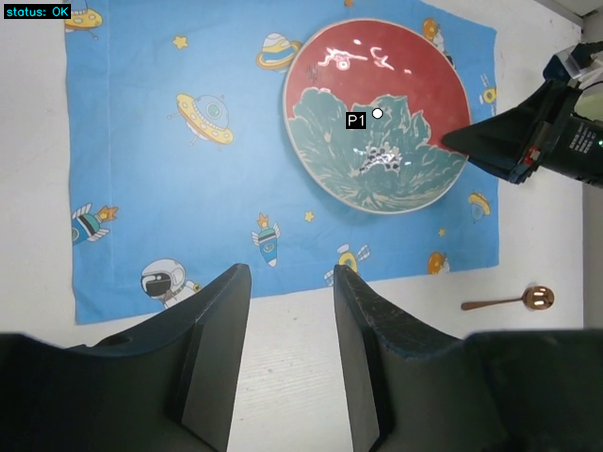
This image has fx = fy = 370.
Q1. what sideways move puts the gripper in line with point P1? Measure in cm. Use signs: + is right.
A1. +8.9

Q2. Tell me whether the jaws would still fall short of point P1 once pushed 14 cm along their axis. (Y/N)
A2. Y.

